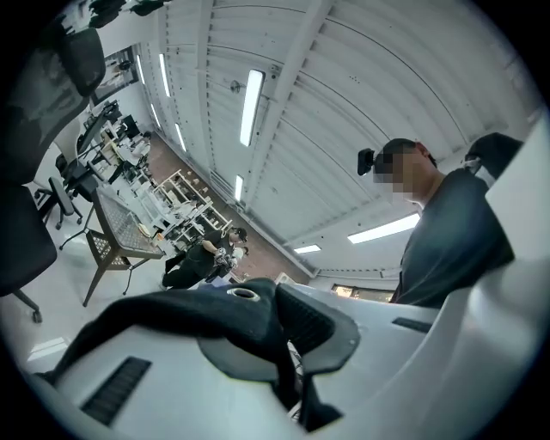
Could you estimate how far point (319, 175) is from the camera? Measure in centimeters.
209.4
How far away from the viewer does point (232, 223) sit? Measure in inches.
184.7
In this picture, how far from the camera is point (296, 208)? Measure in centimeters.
321.2
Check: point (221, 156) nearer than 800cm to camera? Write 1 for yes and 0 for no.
1
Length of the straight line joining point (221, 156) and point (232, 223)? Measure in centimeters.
236.4
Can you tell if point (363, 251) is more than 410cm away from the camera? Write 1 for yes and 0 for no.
0
